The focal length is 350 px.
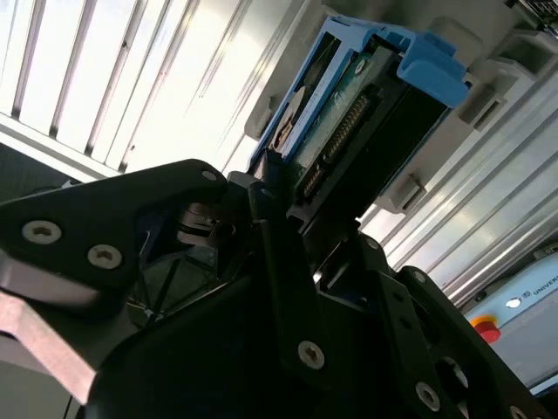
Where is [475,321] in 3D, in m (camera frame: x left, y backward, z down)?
(-0.259, -0.448, 0.149)

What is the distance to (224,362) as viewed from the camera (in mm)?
64

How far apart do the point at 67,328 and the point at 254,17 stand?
1.051 ft

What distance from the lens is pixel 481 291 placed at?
463 millimetres

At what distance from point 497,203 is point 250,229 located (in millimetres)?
406

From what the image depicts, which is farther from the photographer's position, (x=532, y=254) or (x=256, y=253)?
(x=532, y=254)

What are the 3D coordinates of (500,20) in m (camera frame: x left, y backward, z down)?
(-0.199, -0.305, -0.167)

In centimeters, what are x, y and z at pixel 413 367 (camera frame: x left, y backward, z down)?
(-3.0, -7.4, 3.4)

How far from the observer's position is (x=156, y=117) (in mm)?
367

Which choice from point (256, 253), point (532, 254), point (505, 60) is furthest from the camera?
point (532, 254)

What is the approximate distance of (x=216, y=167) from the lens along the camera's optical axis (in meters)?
0.394

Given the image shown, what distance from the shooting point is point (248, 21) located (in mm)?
317

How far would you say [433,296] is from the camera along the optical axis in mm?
111

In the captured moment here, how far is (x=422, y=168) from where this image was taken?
37.8 cm

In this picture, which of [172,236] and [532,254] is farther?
[532,254]

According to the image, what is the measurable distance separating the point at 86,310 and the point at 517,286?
0.494m

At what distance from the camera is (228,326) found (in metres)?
0.072

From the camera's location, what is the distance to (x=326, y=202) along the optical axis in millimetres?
121

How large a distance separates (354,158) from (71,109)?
361 millimetres

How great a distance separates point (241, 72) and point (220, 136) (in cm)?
7.1

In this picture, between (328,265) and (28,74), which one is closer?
(328,265)

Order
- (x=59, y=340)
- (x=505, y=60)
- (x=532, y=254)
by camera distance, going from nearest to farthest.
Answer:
1. (x=59, y=340)
2. (x=505, y=60)
3. (x=532, y=254)

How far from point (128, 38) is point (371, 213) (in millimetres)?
319
